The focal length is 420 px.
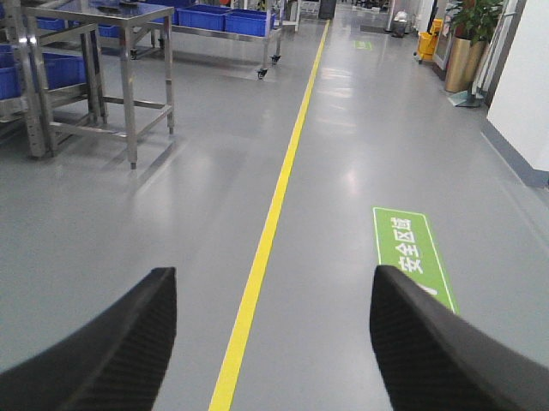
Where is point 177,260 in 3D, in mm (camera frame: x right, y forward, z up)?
(-394, 1717, -280)

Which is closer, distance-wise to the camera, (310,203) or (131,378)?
(131,378)

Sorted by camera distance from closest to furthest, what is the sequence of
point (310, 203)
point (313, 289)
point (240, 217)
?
point (313, 289), point (240, 217), point (310, 203)

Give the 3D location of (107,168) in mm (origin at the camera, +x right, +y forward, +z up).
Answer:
(-930, 2372, 132)

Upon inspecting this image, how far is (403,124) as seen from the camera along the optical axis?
11.590 feet

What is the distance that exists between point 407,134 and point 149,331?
3.447 metres

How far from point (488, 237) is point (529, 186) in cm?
84.7

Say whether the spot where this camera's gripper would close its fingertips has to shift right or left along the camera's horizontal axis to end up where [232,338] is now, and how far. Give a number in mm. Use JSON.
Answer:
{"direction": "left", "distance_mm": 137}

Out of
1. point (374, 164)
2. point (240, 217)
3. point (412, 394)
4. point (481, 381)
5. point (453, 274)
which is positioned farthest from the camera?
point (374, 164)

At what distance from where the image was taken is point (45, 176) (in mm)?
2226

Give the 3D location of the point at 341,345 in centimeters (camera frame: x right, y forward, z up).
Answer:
(22.4, 141.5, -51.3)

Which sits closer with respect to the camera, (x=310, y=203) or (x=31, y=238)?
(x=31, y=238)

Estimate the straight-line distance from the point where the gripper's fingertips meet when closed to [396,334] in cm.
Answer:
3.5

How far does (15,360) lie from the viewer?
4.110ft

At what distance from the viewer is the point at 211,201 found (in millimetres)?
2150

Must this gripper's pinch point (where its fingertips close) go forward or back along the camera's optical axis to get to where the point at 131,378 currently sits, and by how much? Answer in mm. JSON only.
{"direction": "back", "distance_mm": 35}

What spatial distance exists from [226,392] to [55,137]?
1.862 metres

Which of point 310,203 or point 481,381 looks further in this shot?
point 310,203

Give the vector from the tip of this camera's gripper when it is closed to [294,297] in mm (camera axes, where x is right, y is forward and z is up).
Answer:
(76, 1473, -369)

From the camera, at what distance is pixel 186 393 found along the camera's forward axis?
1210mm

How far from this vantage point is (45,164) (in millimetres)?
2341

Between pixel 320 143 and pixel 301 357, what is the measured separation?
1.875 m

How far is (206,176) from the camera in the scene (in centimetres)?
238.5

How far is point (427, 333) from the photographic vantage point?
0.085 meters

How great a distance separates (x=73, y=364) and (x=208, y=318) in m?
1.466

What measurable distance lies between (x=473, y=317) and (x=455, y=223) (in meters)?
0.697

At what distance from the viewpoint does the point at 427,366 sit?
8.5cm
